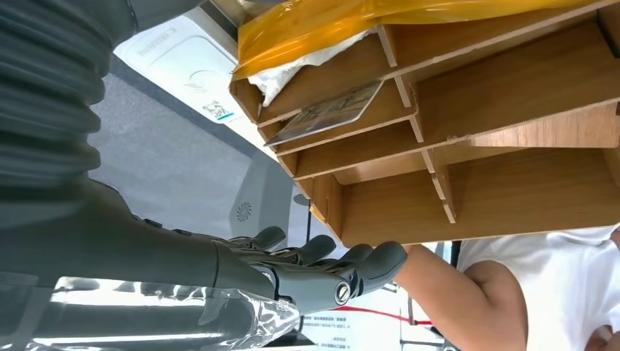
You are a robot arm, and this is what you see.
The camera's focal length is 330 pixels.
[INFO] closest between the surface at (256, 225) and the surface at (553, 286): The surface at (553, 286)
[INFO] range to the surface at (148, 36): 218 millimetres
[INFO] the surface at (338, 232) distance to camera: 281 millimetres
